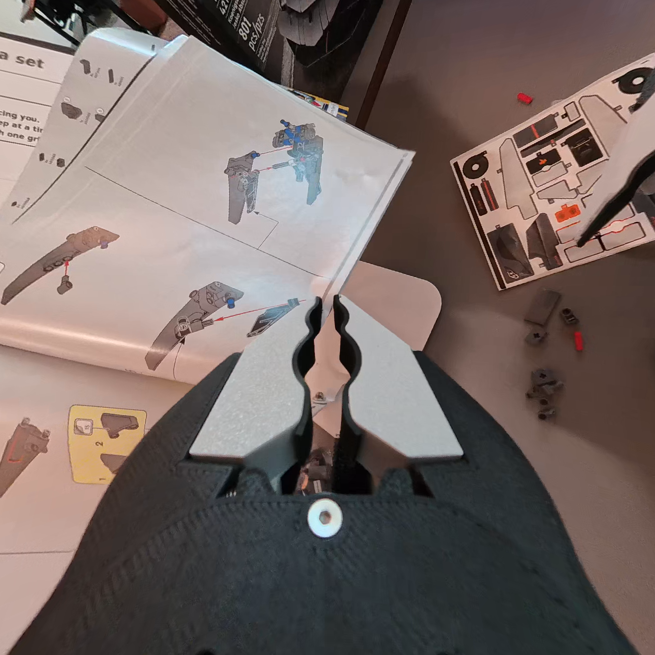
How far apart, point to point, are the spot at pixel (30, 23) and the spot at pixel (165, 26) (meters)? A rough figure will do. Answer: approximately 2.54 meters
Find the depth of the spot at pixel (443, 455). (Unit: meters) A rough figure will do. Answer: approximately 0.06 meters
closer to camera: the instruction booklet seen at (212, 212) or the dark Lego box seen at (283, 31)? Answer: the instruction booklet
